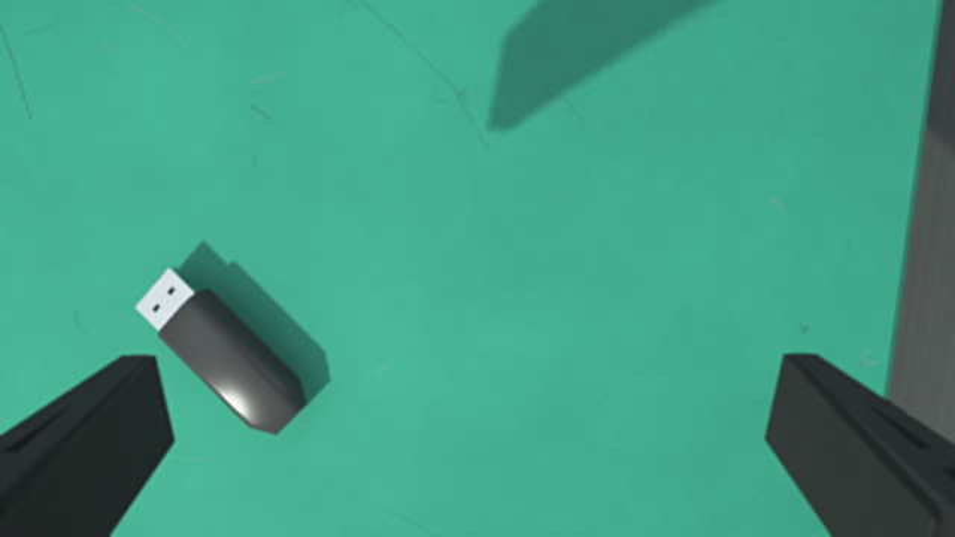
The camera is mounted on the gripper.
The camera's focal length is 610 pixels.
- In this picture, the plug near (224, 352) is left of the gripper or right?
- For the plug near (224, 352), it's left.
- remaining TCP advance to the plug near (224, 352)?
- 4.9 cm forward.
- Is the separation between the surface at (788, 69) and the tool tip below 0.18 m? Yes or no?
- Yes.
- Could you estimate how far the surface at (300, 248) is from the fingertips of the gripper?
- It's 7.4 cm.
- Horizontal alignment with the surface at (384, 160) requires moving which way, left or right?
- Left.
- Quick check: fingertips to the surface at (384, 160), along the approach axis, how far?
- The surface at (384, 160): 6.3 cm.
